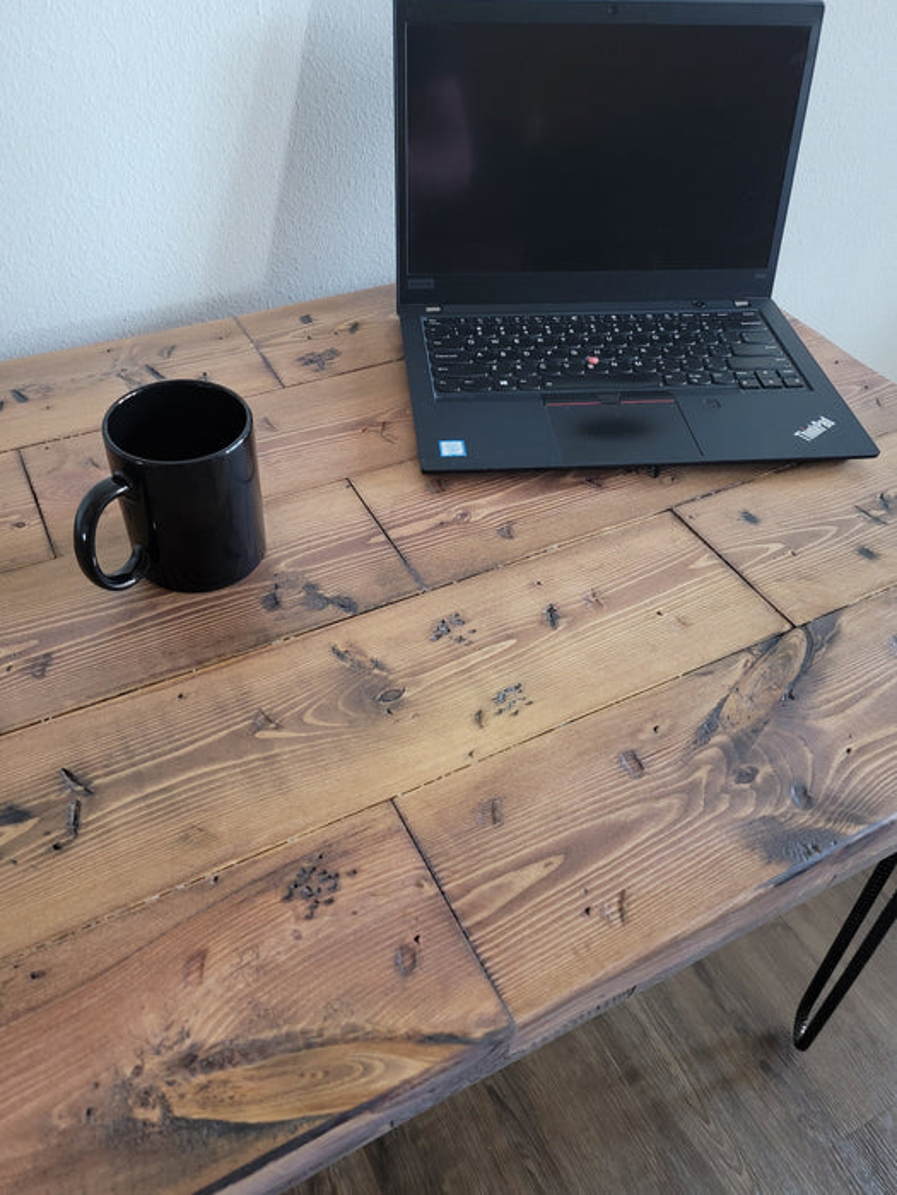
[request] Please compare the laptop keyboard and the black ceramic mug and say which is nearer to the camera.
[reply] black ceramic mug
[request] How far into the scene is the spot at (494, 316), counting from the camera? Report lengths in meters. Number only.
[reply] 0.936
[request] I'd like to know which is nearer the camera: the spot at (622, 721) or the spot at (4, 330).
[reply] spot at (622, 721)
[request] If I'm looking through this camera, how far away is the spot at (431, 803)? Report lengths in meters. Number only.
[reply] 0.675
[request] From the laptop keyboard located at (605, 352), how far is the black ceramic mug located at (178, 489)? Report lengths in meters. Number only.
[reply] 0.348
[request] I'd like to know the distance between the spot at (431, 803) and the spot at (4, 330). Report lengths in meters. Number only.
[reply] 0.497
